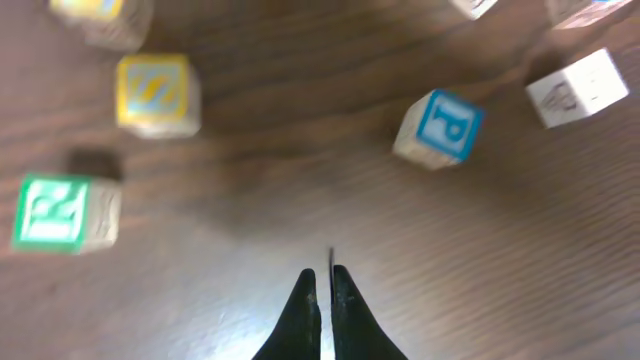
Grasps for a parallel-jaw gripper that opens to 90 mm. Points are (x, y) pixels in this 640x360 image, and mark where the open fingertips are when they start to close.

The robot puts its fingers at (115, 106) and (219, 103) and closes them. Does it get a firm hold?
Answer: Yes

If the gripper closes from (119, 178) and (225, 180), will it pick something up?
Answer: No

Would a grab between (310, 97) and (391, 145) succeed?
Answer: No

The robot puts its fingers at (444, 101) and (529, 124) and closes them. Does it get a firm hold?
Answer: No

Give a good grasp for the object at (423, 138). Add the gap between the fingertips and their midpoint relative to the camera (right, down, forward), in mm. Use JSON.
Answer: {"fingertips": [[404, 69], [447, 205]], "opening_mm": 83, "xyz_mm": [63, -24, 189]}

